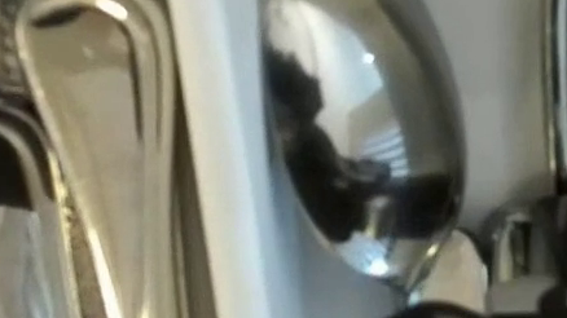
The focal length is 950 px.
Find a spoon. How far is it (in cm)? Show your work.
Pixel: (361, 93)
Opposite edges: (270, 108), (449, 73)
Span in the image = √((449 - 270)² + (108 - 73)²) = 182 px
True span ≈ 3.1 cm
Distance = focal length × true span / span in the image = 950 × 3.1 / 182 = 16.2 cm
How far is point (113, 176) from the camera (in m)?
0.15
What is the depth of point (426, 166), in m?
0.16
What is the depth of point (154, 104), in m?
0.14
